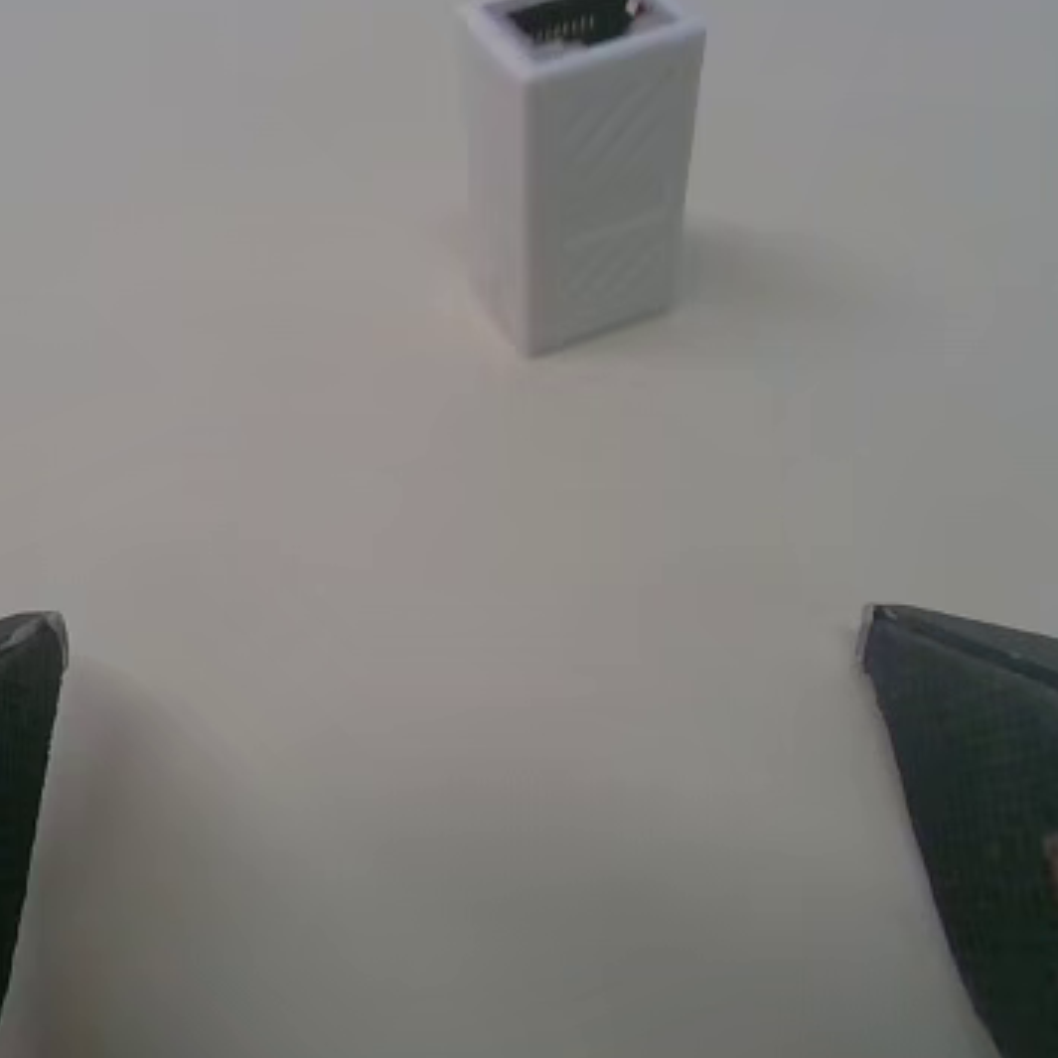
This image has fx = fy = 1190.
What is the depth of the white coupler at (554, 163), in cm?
12.6
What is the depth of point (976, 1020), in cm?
8.8
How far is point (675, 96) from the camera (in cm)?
11.6
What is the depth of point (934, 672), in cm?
8.7
